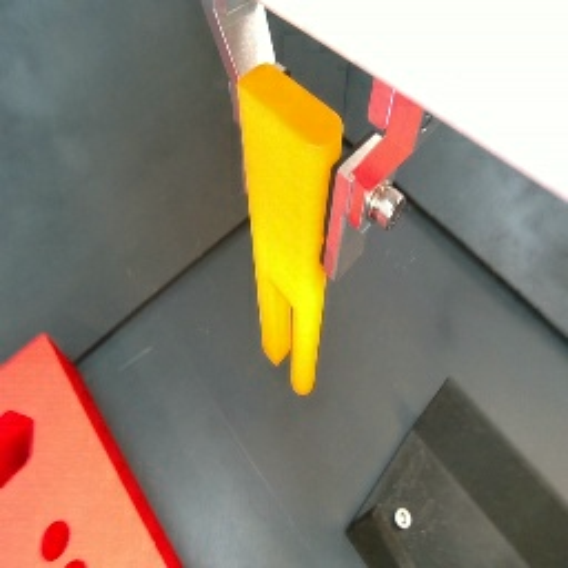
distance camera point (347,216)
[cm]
11.3
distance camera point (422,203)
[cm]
35.3
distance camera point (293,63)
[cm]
35.2
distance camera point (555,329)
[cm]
30.5
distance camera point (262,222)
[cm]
14.9
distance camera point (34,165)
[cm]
25.0
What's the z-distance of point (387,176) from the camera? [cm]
10.4
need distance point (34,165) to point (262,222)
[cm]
20.3
